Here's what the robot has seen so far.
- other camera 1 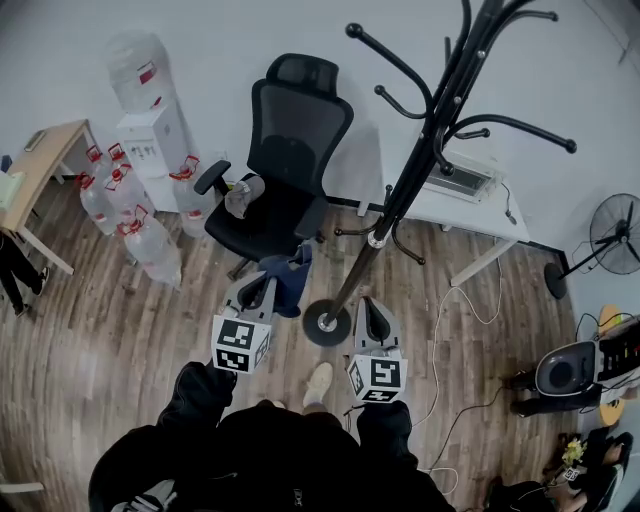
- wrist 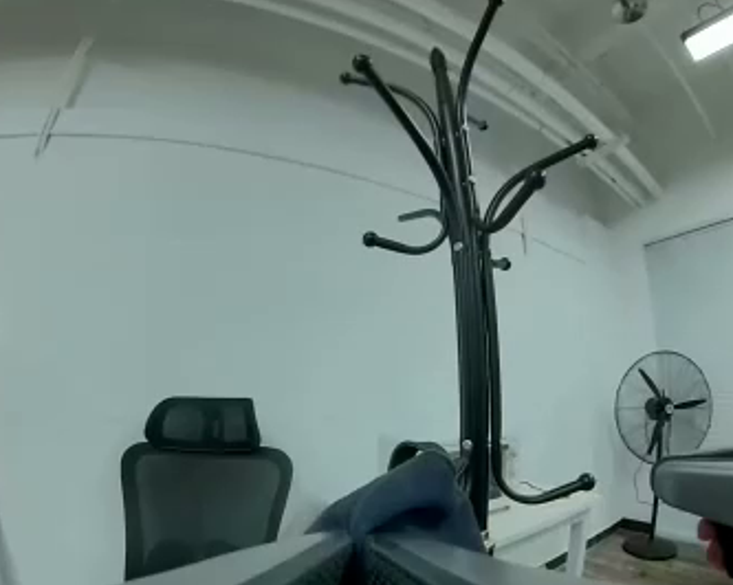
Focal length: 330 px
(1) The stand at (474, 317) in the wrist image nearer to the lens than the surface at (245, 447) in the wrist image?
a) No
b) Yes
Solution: b
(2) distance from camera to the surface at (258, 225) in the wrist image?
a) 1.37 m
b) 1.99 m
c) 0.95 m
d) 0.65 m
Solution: a
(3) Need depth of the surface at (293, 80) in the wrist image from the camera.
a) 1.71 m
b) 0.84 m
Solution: a
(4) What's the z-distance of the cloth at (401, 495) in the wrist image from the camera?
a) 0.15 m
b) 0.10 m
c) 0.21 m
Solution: b
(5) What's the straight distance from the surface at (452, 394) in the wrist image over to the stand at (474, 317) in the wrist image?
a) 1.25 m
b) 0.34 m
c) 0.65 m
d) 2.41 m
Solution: a
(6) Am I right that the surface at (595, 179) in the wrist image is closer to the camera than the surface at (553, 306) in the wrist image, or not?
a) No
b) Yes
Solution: a
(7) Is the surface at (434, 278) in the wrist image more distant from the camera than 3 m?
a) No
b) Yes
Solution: a
